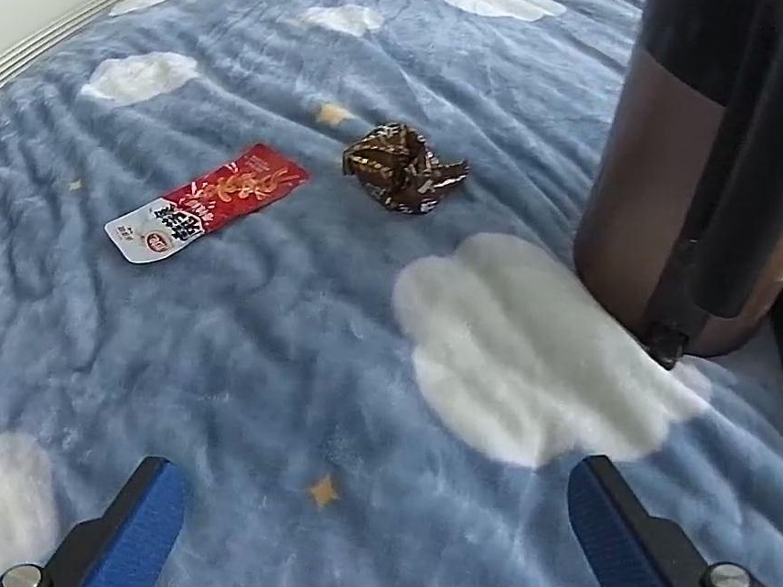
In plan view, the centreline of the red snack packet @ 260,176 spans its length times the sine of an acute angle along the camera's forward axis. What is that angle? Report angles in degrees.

43°

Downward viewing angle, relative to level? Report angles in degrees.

48°

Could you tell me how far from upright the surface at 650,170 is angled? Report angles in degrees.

2°

